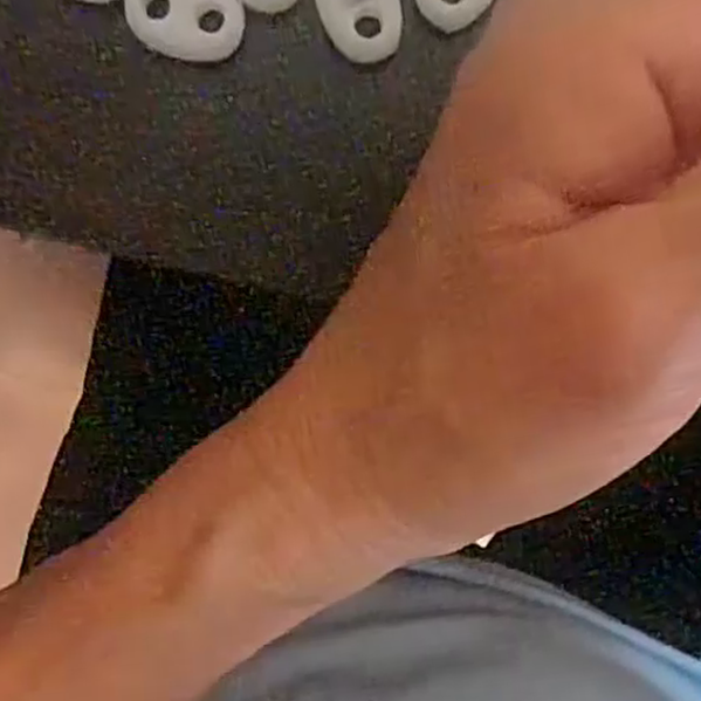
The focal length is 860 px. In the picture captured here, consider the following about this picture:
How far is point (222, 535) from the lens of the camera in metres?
0.14

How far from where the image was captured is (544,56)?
0.11m

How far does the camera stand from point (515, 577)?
0.32 meters

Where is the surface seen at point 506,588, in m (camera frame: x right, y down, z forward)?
(0.058, 0.088, 0.309)

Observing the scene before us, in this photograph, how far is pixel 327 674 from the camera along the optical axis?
0.857 feet

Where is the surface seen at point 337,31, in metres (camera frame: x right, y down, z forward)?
(-0.002, -0.061, 0.172)

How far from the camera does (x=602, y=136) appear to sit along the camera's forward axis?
0.346ft

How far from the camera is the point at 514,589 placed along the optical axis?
1.018 feet

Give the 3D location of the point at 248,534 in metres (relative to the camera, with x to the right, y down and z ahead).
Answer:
(-0.016, 0.030, 0.138)

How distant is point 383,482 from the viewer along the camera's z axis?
0.14 m

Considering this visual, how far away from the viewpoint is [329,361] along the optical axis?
0.473 feet

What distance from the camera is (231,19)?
17.3 centimetres
